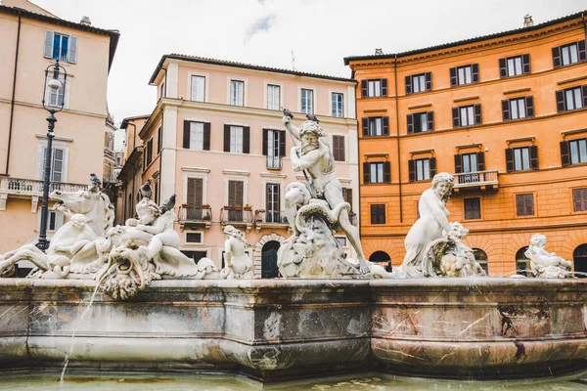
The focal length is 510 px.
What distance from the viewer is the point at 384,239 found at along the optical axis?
33094mm

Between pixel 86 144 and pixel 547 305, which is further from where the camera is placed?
pixel 86 144

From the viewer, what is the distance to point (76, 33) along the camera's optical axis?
29141mm

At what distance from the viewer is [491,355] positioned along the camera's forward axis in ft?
14.6

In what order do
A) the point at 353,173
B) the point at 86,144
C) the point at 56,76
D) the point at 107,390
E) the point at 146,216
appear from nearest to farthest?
the point at 107,390 < the point at 146,216 < the point at 56,76 < the point at 86,144 < the point at 353,173

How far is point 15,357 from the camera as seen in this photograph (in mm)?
4977

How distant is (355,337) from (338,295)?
0.45m

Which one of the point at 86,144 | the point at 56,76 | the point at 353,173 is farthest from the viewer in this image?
the point at 353,173

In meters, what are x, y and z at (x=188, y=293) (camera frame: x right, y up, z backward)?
(-1.03, -0.97, -4.96)

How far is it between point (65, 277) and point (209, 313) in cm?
169

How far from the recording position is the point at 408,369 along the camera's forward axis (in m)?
4.79

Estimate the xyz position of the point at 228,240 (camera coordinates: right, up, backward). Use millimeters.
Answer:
(-777, -543, -6031)

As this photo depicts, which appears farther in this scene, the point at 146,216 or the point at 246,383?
the point at 146,216

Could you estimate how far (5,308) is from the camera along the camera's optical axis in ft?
16.5

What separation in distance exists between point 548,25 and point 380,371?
105 feet

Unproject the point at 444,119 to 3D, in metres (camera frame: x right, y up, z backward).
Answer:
(9.99, 5.01, -33.38)

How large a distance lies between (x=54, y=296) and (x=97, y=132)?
25870 millimetres

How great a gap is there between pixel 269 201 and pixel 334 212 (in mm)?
26166

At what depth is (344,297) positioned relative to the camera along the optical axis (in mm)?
4855

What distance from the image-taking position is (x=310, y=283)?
4.55 meters

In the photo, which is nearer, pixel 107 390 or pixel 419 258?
pixel 107 390

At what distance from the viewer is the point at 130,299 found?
497cm

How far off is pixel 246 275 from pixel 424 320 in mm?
2250
